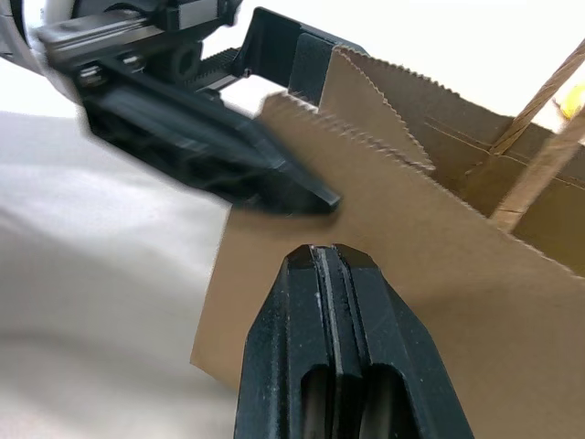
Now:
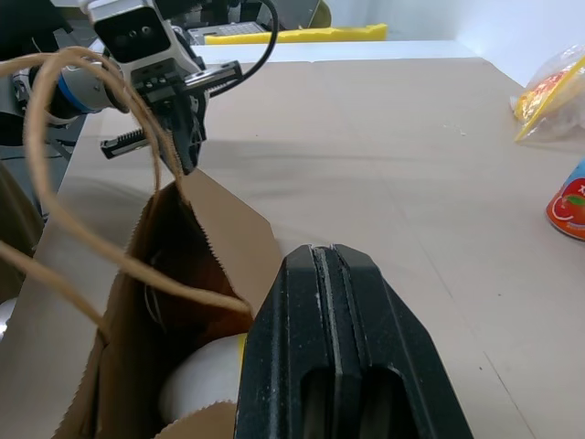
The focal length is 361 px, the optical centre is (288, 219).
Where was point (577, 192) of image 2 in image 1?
out of view
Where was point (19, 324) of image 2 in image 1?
out of view
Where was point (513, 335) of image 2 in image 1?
out of view
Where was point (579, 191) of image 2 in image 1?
out of view
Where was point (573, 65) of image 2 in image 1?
out of view
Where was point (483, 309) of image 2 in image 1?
out of view
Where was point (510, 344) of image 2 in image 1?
out of view
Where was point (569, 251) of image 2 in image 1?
out of view
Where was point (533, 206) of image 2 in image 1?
out of view
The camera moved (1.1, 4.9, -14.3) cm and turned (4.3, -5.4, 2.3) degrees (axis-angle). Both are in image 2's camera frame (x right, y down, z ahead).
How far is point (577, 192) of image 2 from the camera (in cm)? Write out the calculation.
Match in image 1: out of view, so can't triangulate
Estimated depth ≈ 35.7 cm
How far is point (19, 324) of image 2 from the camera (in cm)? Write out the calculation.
Match in image 1: out of view, so can't triangulate
Estimated depth ≈ 27.8 cm
